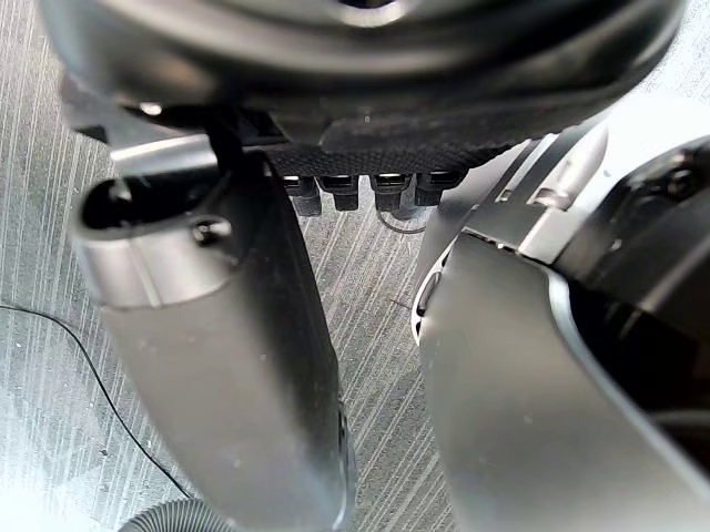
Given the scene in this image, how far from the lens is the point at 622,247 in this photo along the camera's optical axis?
9.2 centimetres

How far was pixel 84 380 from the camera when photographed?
83.9 cm

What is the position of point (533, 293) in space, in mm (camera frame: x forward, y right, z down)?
(94, 48, 6)

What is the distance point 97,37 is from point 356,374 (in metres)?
0.727

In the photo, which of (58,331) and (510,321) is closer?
(510,321)

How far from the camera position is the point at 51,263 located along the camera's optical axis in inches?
30.73

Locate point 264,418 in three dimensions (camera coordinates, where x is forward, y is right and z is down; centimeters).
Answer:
(5.9, -1.7, 2.6)

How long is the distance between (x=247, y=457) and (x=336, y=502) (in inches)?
1.35

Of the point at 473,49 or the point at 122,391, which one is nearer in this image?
the point at 473,49

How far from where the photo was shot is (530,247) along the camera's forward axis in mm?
115

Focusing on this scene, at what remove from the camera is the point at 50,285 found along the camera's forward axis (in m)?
0.795

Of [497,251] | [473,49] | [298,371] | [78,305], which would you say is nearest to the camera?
[473,49]

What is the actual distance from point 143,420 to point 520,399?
3.290ft

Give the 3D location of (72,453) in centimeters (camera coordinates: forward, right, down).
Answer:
(90.1, -77.2, 49.5)

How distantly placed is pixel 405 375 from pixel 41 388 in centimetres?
93.9

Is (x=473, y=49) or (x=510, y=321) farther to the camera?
(x=510, y=321)

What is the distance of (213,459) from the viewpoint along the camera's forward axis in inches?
2.43

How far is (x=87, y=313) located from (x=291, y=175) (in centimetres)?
94.5

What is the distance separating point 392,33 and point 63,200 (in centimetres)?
96.1

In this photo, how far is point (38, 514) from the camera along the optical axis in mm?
988

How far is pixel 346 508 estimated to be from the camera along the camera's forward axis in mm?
90

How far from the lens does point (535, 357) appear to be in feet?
0.281

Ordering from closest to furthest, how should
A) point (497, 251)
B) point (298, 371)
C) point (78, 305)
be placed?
1. point (298, 371)
2. point (497, 251)
3. point (78, 305)
